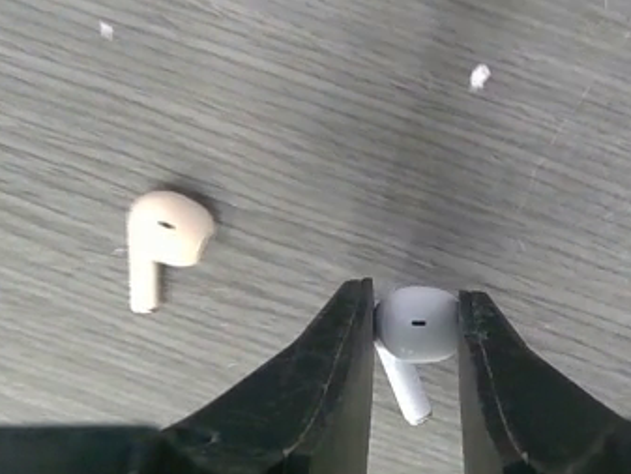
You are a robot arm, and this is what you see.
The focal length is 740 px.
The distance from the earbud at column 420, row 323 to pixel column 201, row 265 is 5.6 cm.
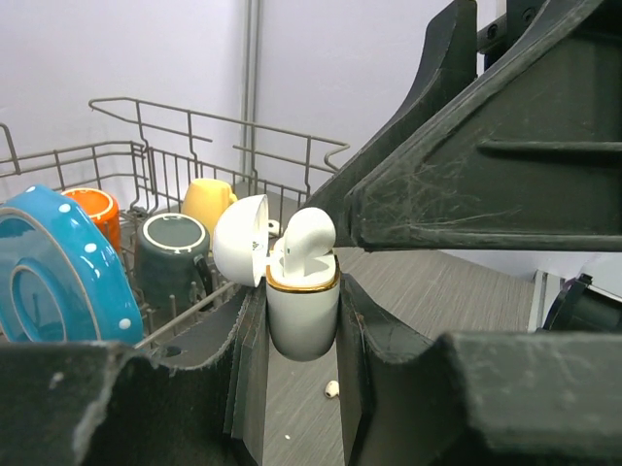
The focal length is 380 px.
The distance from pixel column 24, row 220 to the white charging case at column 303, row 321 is 25.7 cm.
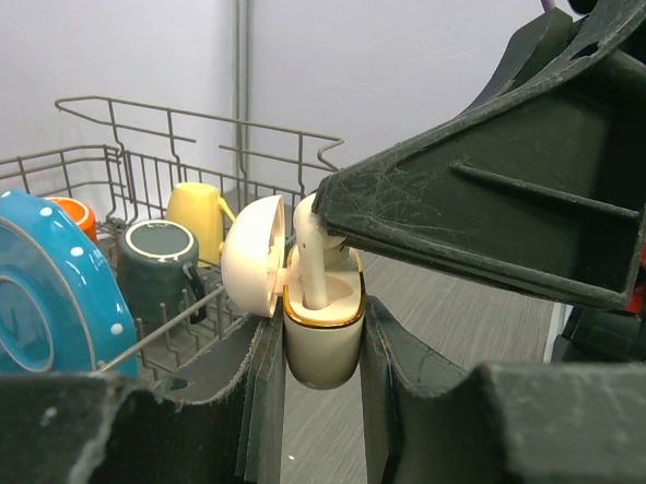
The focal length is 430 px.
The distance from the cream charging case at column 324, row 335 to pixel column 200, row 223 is 48.5 cm.
